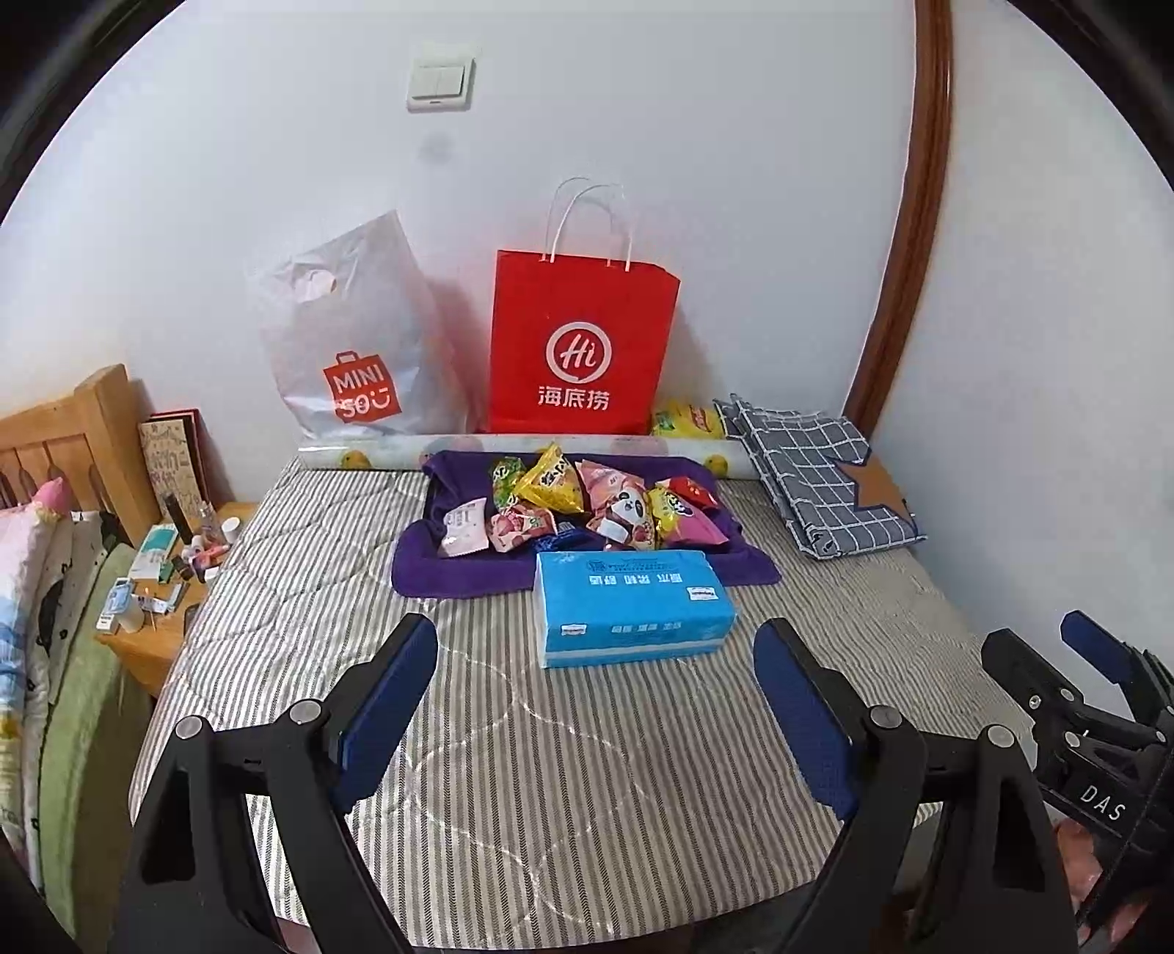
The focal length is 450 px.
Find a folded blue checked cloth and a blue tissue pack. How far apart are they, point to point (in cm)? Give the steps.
Folded blue checked cloth: at (814, 478), depth ≈ 61.3 cm
Blue tissue pack: at (631, 602), depth ≈ 34.1 cm
Gap across the image ≈ 31.7 cm
Depth gap = 61.3 - 34.1 = 27.2 cm
Total distance = √(gap across the image² + depth gap²) = √(31.7² + 27.2²) = 41.8 cm
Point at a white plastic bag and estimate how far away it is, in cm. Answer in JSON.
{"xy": [345, 346], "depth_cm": 46.0}
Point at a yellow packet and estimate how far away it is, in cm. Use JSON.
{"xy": [690, 423], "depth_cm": 70.1}
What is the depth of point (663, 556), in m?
0.395
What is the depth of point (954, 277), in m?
0.514
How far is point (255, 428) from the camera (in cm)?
63.2
